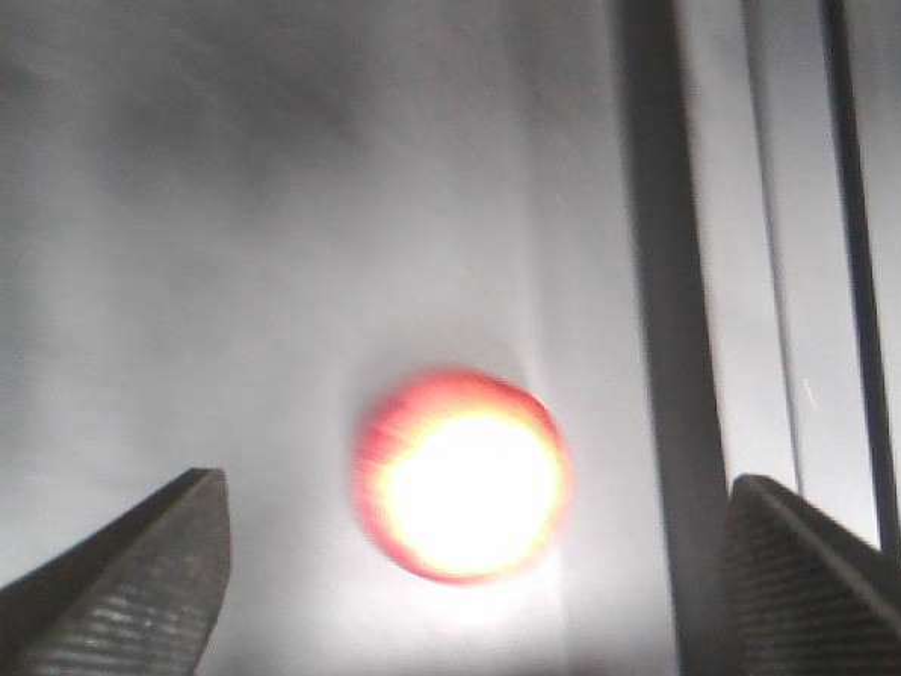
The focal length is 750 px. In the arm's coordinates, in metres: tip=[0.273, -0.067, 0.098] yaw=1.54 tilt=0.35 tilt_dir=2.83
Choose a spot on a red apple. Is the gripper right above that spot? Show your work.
Red apple: pixel (461, 477)
Where the gripper would land: (433, 415)
Offset right in the picture ≈ 0.010 m
Offset up in the picture ≈ -0.020 m
Picture right, in the arm's axes = (cos(yaw), sin(yaw)) = (cos(1.54), sin(1.54)) = (0.031, 1.000)
Picture up, in the arm's axes = (-sin(yaw), cos(yaw)) = (-1.000, 0.031)
Move = offset right × picture right + offset up × picture up = 0.010 × (0.031, 1.000) + (-0.020) × (-1.000, 0.031) = (0.020, 0.009) m
Target = tip + move = (0.273, -0.067) + (0.020, 0.009) = (0.293, -0.058) m
Length of the move = √(0.020² + 0.009²) = 0.022 m
Lined up (within 0.02 m)? 0.022 ≥ 0.02, so no
